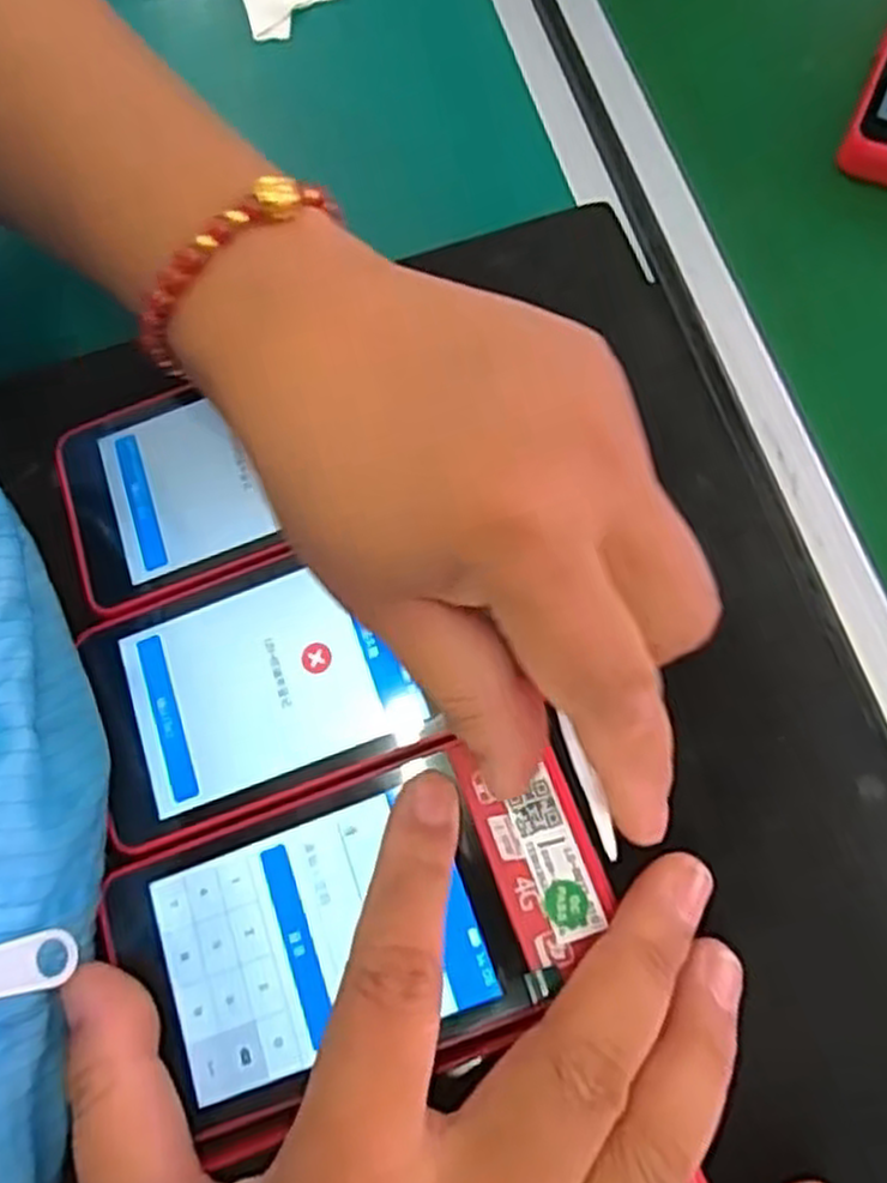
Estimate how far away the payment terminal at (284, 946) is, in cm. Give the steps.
Opposite edges: (162, 1026), (593, 837)
True span: about 11.2 cm
Apparent span = sqrt((593 - 162)^2 + (1026 - 837)^2) = 471 px
Focal length: about 890 px
Distance = focal length * true span / apparent span = 890 * 11.2 / 471 = 21.2 cm
